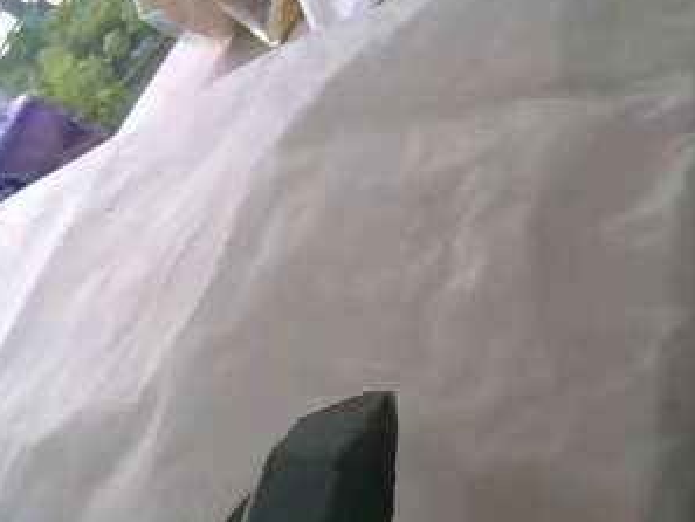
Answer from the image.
Point (525, 392) appears at a camera distance of 105 mm.
Looking through the camera, point (420, 31) is about 157 mm away.
In this image, the depth of point (511, 225) is roughly 121 mm.
